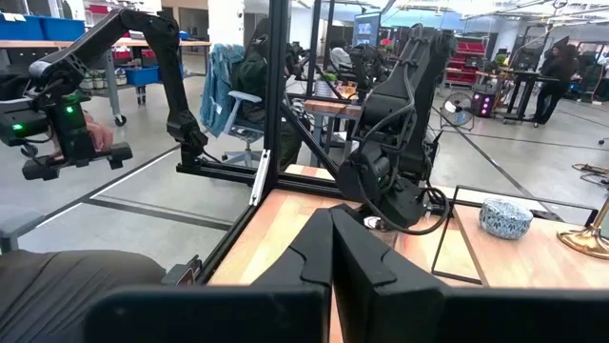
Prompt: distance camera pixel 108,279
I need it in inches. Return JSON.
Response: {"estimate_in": 26.5}

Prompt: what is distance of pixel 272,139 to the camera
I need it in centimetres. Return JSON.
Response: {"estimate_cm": 79.6}

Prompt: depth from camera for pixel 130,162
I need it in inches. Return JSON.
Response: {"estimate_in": 114.0}

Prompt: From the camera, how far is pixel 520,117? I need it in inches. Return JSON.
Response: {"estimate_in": 217.2}

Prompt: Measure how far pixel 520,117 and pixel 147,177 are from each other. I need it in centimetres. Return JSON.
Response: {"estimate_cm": 608.0}

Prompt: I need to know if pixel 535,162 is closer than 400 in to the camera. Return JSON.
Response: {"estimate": true}

